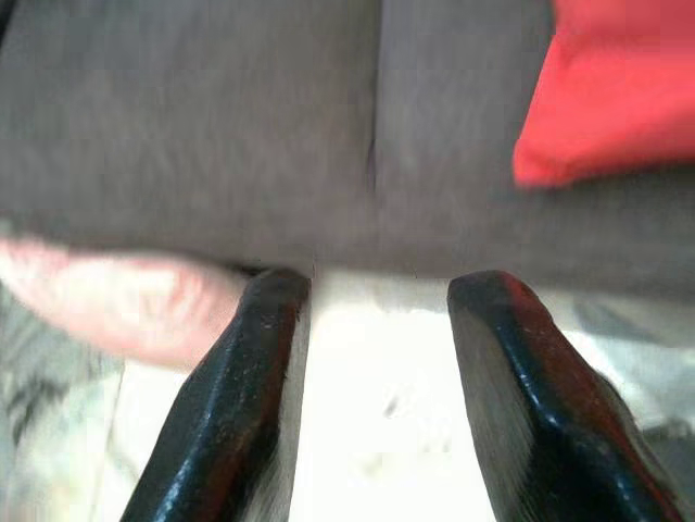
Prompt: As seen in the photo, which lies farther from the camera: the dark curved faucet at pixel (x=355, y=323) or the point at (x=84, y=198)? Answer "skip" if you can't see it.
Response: skip

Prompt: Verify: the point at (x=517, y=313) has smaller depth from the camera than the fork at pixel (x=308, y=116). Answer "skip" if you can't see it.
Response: skip

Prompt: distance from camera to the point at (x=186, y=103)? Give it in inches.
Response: Close to 14.2 inches.

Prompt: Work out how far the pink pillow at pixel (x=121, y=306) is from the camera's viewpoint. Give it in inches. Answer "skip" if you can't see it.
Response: The pink pillow at pixel (x=121, y=306) sits about 21.4 inches away.

